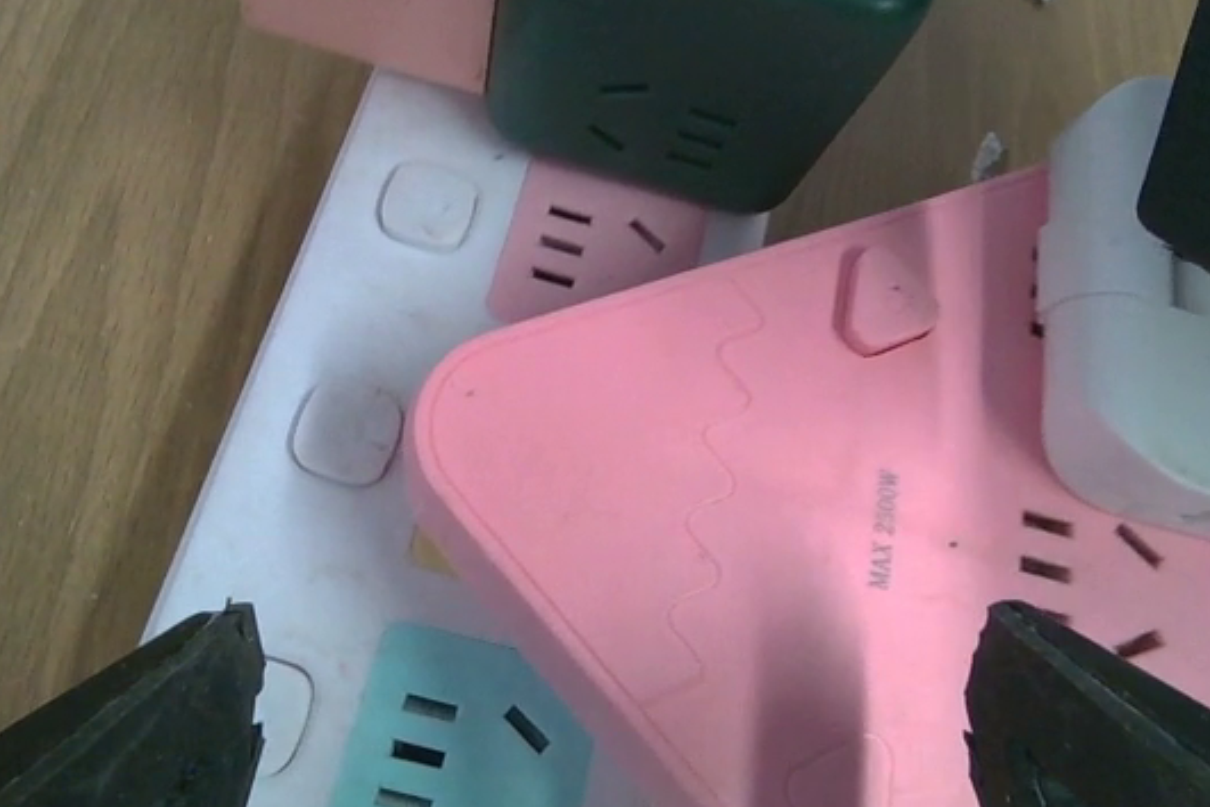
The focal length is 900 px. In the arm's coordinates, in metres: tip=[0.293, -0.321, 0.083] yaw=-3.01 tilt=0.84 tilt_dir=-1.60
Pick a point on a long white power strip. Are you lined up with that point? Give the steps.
Long white power strip: pixel (422, 757)
Going straight down, the gripper lands at: (596, 668)
Offset right in the image ≈ -0.021 m
Offset up in the image ≈ -0.010 m
Image right, in the arm's axes = (cos(yaw), sin(yaw)) = (cos(-3.01), sin(-3.01)) = (-0.991, -0.131)
Image up, in the arm's axes = (-sin(yaw), cos(yaw)) = (0.131, -0.991)
Move = offset right × image right + offset up × image up = -0.021 × (-0.991, -0.131) + (-0.010) × (0.131, -0.991) = (0.020, 0.013) m
New position = tip + move = (0.293, -0.321) + (0.020, 0.013) = (0.313, -0.308) m
Distance to move = √(0.020² + 0.013²) = 0.024 m
Lined up (within 0.02 m)? 0.024 ≥ 0.02, so no
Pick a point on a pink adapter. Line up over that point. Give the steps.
Pink adapter: pixel (741, 488)
Going straight down, the gripper lands at: (596, 668)
Offset right in the image ≈ 0.019 m
Offset up in the image ≈ 0.022 m
Image right, in the arm's axes = (cos(yaw), sin(yaw)) = (cos(-3.01), sin(-3.01)) = (-0.991, -0.131)
Image up, in the arm's axes = (-sin(yaw), cos(yaw)) = (0.131, -0.991)
Move = offset right × image right + offset up × image up = 0.019 × (-0.991, -0.131) + 0.022 × (0.131, -0.991) = (-0.016, -0.024) m
New position = tip + move = (0.293, -0.321) + (-0.016, -0.024) = (0.277, -0.345) m
Distance to move = √((-0.016)² + (-0.024)²) = 0.029 m
Lined up before the move (within 0.02 m)? 0.029 ≥ 0.02, so no
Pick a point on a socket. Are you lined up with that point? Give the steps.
Socket: pixel (463, 773)
Going straight down, the gripper lands at: (596, 668)
Offset right in the image ≈ -0.015 m
Offset up in the image ≈ -0.013 m
Image right, in the arm's axes = (cos(yaw), sin(yaw)) = (cos(-3.01), sin(-3.01)) = (-0.991, -0.131)
Image up, in the arm's axes = (-sin(yaw), cos(yaw)) = (0.131, -0.991)
Move = offset right × image right + offset up × image up = -0.015 × (-0.991, -0.131) + (-0.013) × (0.131, -0.991) = (0.013, 0.015) m
New position = tip + move = (0.293, -0.321) + (0.013, 0.015) = (0.306, -0.306) m
Distance to move = √(0.013² + 0.015²) = 0.01985 m
Lined up (within 0.02 m)? 0.01985 < 0.02, so yes
